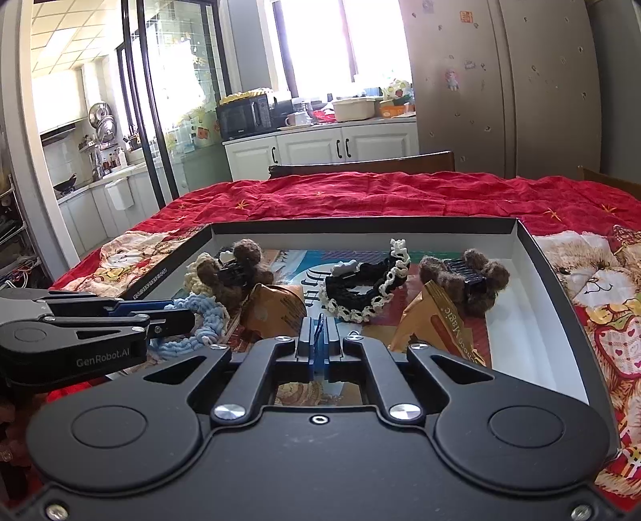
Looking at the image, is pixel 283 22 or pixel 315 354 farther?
pixel 283 22

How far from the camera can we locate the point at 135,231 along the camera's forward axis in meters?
0.491

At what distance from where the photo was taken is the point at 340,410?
57 millimetres

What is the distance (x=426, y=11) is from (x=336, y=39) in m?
1.104

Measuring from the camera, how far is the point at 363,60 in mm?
1785

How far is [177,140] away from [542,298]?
211.8cm

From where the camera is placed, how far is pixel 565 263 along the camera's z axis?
0.669ft

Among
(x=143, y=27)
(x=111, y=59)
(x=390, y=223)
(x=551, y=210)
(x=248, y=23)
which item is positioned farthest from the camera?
(x=111, y=59)

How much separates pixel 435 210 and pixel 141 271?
0.380m

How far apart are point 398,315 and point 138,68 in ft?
6.612

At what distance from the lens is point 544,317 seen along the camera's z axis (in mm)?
149

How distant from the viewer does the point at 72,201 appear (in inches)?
101.48

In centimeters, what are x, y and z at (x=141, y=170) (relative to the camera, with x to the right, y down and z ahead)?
(-154.1, -71.1, 220.8)

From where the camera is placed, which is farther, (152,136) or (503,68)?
(152,136)

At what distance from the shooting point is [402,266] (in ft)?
0.612

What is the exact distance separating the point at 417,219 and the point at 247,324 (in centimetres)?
16.7

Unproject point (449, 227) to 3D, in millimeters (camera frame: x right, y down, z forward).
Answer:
(114, -22, 244)

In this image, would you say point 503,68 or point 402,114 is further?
point 402,114

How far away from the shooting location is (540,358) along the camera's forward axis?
133 millimetres

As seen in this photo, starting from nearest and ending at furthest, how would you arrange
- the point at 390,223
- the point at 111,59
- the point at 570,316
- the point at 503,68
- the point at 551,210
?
the point at 570,316
the point at 390,223
the point at 551,210
the point at 503,68
the point at 111,59

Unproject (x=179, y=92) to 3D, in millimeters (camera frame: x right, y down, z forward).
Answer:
(-987, -1129, 1734)

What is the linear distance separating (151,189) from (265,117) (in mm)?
1224

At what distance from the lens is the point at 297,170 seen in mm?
732
